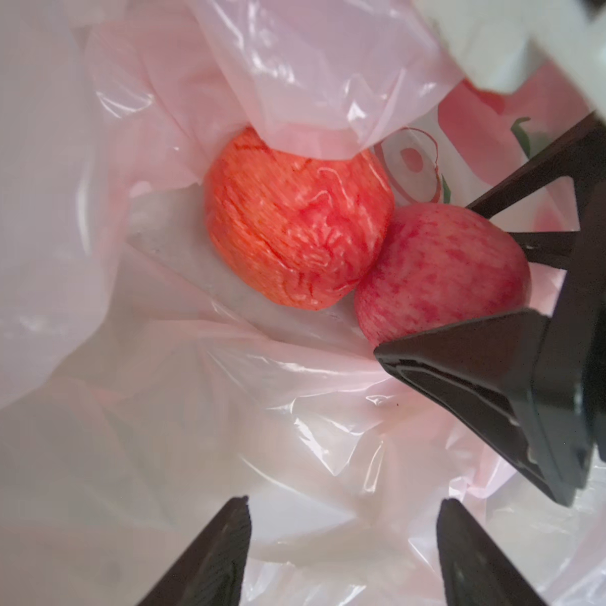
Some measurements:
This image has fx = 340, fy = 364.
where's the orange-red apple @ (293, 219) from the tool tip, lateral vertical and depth left: 1.8 cm, up: 6.4 cm, forward: 4.9 cm
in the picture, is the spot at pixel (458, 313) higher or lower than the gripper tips higher
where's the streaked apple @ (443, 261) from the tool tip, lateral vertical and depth right: 3.5 cm, up: 4.8 cm, forward: 5.7 cm
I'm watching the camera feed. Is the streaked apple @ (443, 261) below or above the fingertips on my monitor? above
